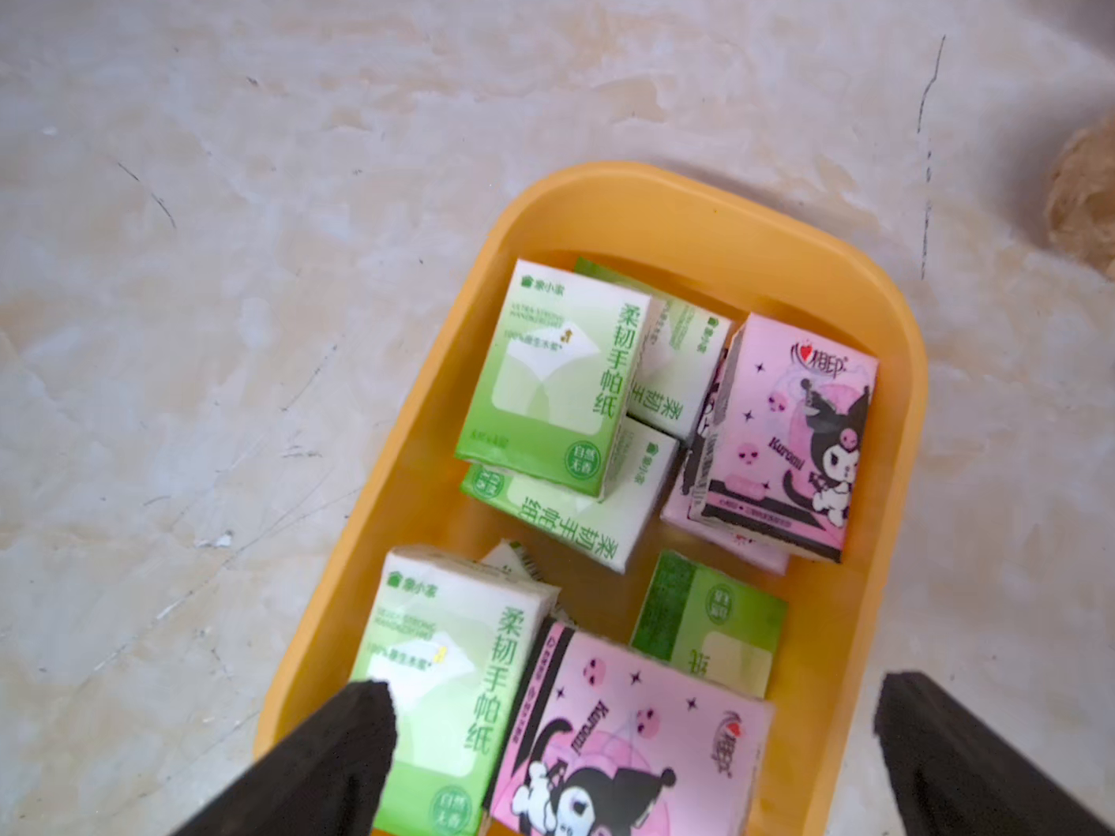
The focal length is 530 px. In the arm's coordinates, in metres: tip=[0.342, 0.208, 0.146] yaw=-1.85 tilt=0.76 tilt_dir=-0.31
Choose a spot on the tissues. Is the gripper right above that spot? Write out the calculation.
Tissues: pixel (548, 376)
Going straight down, the gripper lands at: (621, 670)
Error right in the image ≈ -0.028 m
Error up in the image ≈ 0.090 m
Image right, in the arm's axes = (cos(yaw), sin(yaw)) = (cos(-1.85), sin(-1.85)) = (-0.276, -0.961)
Image up, in the arm's axes = (-sin(yaw), cos(yaw)) = (0.961, -0.276)
Move = error right × image right + error up × image up = -0.028 × (-0.276, -0.961) + 0.090 × (0.961, -0.276) = (0.094, 0.002) m
Goal = tip + move = (0.342, 0.208) + (0.094, 0.002) = (0.436, 0.210) m
Distance to move = √(0.094² + 0.002²) = 0.094 m
Lined up (within 0.02 m)? 0.094 ≥ 0.02, so no
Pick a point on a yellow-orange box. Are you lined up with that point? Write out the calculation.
Yellow-orange box: pixel (886, 485)
Going straight down, the gripper lands at: (621, 670)
Error right in the image ≈ 0.090 m
Error up in the image ≈ 0.055 m
Image right, in the arm's axes = (cos(yaw), sin(yaw)) = (cos(-1.85), sin(-1.85)) = (-0.276, -0.961)
Image up, in the arm's axes = (-sin(yaw), cos(yaw)) = (0.961, -0.276)
Move = error right × image right + error up × image up = 0.090 × (-0.276, -0.961) + 0.055 × (0.961, -0.276) = (0.028, -0.102) m
Goal = tip + move = (0.342, 0.208) + (0.028, -0.102) = (0.370, 0.106) m
Distance to move = √(0.028² + (-0.102)²) = 0.106 m
Lined up (within 0.02 m)? 0.106 ≥ 0.02, so no
